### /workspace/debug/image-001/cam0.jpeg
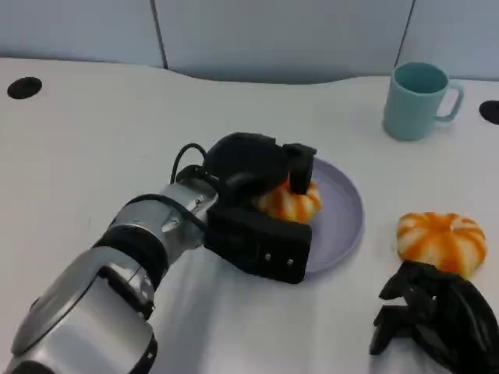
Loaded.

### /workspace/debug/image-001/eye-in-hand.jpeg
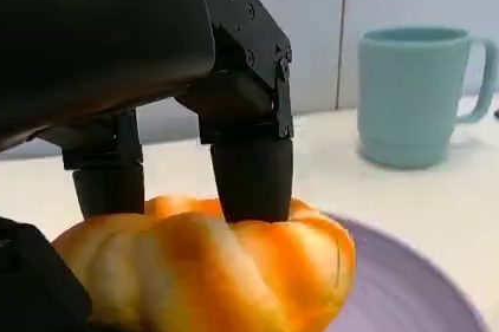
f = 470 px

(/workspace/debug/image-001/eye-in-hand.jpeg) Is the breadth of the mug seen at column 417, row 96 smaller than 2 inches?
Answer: No
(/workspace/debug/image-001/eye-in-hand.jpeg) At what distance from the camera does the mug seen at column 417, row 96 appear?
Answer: 12.8 inches
